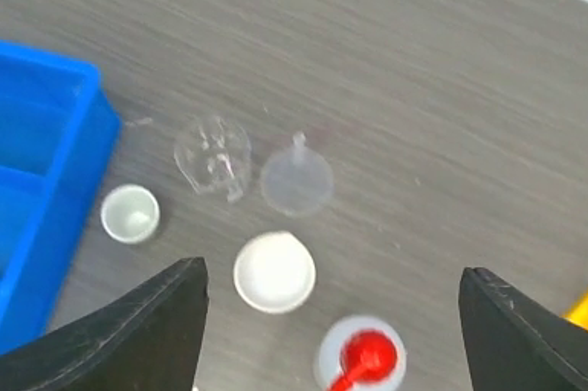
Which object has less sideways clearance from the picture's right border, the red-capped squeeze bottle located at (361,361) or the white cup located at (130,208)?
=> the red-capped squeeze bottle
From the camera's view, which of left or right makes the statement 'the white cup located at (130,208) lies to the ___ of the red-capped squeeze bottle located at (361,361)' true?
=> left
